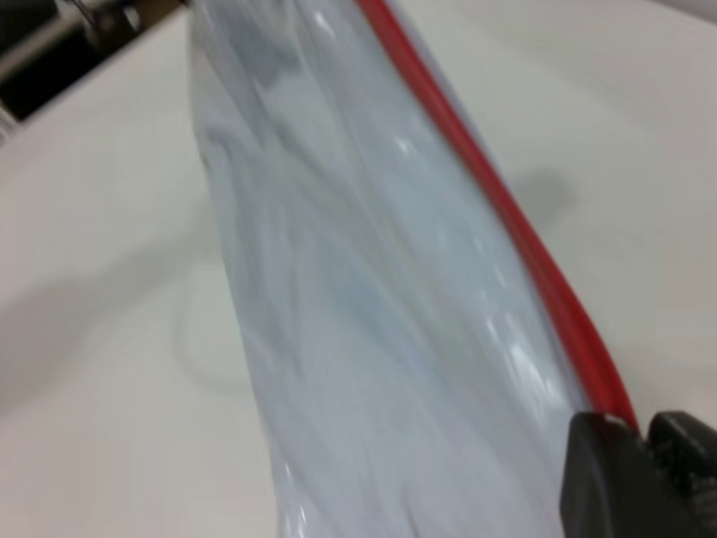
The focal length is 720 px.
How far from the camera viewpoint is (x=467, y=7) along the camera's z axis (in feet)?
1.471

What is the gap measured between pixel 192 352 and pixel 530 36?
25.1cm

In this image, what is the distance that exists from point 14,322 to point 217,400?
186 millimetres

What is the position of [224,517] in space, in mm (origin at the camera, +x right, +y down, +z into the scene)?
(-57, 105, 307)

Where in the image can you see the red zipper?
[499, 208]

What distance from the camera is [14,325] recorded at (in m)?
0.455

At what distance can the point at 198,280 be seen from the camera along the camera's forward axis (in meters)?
0.404

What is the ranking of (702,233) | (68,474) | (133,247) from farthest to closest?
(133,247) → (68,474) → (702,233)

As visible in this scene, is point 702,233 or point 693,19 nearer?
point 702,233

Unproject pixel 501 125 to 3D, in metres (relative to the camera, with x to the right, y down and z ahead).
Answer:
(0.073, -0.073, 0.373)

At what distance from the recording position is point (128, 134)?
532mm

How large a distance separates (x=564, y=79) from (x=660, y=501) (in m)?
0.314

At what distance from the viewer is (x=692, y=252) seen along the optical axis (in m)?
0.286

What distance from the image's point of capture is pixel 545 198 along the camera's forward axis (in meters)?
0.332

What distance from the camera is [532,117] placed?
0.368 meters

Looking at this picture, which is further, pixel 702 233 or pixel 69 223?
pixel 69 223

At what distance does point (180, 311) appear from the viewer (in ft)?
1.294

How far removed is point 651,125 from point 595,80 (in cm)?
4.6
